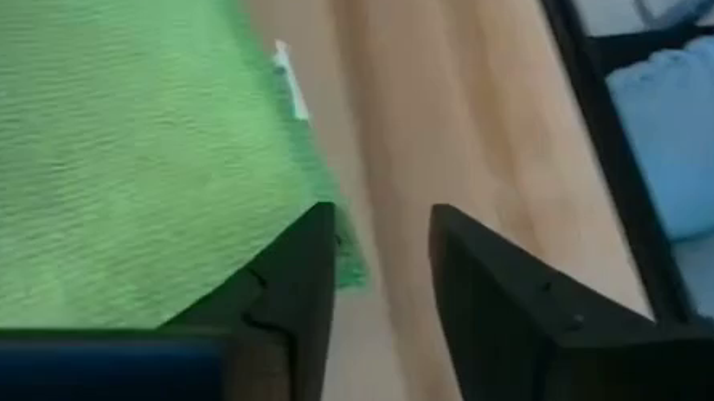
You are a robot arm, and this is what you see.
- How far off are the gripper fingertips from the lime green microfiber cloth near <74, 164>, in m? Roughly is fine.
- About 0.07 metres from the lime green microfiber cloth near <74, 164>.
